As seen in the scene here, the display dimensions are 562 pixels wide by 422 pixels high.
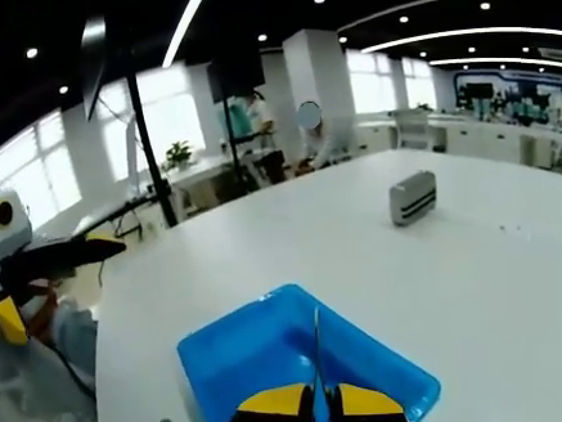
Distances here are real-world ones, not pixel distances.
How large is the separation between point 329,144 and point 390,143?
3.466 feet

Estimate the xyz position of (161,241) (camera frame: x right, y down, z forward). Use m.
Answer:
(-0.308, 0.067, 0.647)

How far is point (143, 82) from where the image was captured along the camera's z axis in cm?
348.8

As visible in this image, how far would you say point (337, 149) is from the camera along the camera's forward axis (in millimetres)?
2415

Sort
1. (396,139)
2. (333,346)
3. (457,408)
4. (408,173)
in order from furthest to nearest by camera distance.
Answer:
(396,139) > (408,173) > (333,346) > (457,408)

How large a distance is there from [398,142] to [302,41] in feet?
6.994

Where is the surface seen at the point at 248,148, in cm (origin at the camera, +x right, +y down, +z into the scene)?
(-28.6, -54.6, 231.9)

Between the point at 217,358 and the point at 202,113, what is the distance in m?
4.381

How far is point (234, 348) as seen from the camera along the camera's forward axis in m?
0.218

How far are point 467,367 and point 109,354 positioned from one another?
1.335 feet

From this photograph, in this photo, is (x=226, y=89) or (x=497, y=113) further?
(x=497, y=113)

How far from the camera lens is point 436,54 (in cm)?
487.0

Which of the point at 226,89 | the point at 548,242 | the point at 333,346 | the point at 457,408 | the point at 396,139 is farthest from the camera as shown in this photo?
the point at 396,139

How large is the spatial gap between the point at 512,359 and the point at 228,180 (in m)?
2.778

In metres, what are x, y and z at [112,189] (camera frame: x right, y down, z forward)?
(-2.525, -0.412, 3.505)

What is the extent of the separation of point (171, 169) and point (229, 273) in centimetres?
294.1

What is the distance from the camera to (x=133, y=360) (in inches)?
10.03

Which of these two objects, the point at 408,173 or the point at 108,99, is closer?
the point at 408,173

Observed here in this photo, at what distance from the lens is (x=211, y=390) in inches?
7.17

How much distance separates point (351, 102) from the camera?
4057 mm

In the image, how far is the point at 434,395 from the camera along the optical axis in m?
0.102

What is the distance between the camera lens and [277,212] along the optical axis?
24.35 inches

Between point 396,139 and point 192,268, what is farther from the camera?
point 396,139
